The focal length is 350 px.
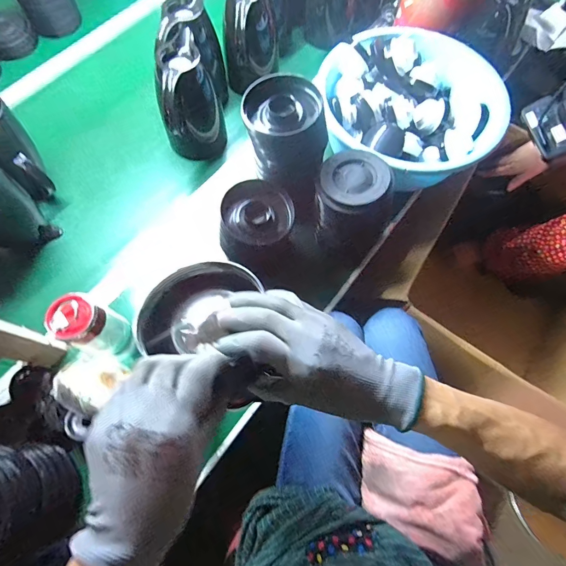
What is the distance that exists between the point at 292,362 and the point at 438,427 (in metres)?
0.145

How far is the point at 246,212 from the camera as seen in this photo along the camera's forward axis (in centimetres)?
57.7

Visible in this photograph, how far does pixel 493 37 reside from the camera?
739 mm

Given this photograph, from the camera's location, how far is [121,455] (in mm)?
225

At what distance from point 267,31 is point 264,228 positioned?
479 mm

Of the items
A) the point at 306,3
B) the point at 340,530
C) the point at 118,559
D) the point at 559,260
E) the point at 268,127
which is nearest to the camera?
the point at 118,559

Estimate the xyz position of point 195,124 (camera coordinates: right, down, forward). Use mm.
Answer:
(-180, -327, 714)

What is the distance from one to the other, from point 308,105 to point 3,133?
55.3 centimetres

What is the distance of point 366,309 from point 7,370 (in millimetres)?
729

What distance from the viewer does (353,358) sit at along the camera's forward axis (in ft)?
0.977

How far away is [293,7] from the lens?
0.851 metres

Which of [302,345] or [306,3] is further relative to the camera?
[306,3]

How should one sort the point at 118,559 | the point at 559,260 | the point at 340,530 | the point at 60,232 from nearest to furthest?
the point at 118,559
the point at 340,530
the point at 60,232
the point at 559,260

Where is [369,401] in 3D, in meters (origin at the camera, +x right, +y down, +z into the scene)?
(0.075, 0.102, 0.299)

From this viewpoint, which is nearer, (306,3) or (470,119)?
(470,119)

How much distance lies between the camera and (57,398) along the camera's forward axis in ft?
1.789

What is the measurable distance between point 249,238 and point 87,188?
43.4 cm

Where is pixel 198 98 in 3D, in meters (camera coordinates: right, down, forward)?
(-0.165, -0.359, 0.676)

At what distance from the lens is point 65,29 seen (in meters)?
0.910

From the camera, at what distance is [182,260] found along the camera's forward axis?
84.4 cm

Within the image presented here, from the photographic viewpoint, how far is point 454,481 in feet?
1.535

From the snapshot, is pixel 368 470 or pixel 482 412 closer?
pixel 482 412

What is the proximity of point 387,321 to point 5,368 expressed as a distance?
670 mm
